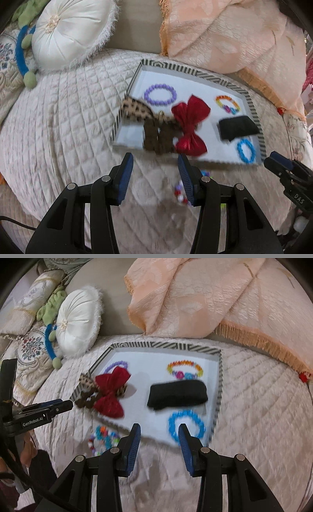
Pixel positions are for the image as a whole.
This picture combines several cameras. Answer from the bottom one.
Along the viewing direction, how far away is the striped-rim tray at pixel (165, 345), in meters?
0.291 m.
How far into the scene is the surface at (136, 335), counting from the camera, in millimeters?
462 mm.
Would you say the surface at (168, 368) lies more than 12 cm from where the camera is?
Yes.
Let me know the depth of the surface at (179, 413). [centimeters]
20.5 cm.
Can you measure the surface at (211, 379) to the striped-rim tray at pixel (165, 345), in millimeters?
144 mm.
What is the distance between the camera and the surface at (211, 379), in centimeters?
24.0 cm.
